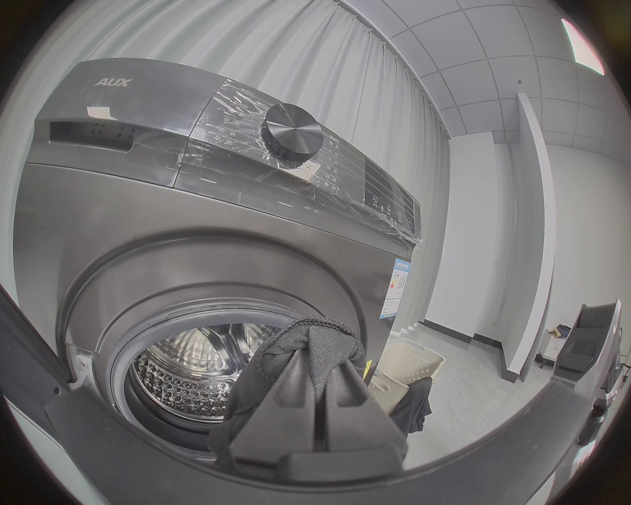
Of point (317,211) and point (385,222), which is a longer way from the camera?
Point (385,222) is the farther one.
Say which is more distant from the camera: point (272,218) or point (391,369).
Point (391,369) is more distant.
How far off is point (398,124) from point (385,222)?
147.2 cm
Would you say point (398,124) sits under 200 cm away from the camera? Write 1 for yes and 0 for no.
1
What's the as-the-crow-flies distance from point (288,172) to point (317,211)?
Approximately 5.1 cm.
how far away is point (391,369) from point (332,263)
About 91.0 cm.
Range to point (332,263)?
Roughly 20.0 cm from the viewpoint.
